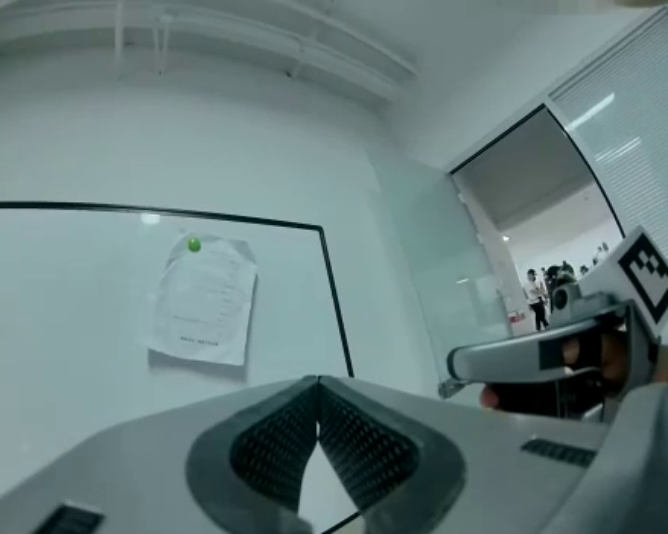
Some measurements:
> How far does the camera sit from the paper at (203, 305)?
around 45.0 cm
> From where the camera sits, does the spot at pixel (343, 271) lie nearer than the spot at pixel (285, 81)? True or false?
true
> I'd like to know the distance between the spot at pixel (125, 282) and the paper at (203, 305).
around 17.4 cm
> What's the distance from my viewpoint to the spot at pixel (302, 367)?
around 55.1 cm
> I'm trying to figure out if the spot at pixel (235, 410) or the spot at pixel (125, 282) is closer to the camera. Which?
the spot at pixel (235, 410)
> Give me the range from the camera to the spot at pixel (407, 228).
around 118.1 cm
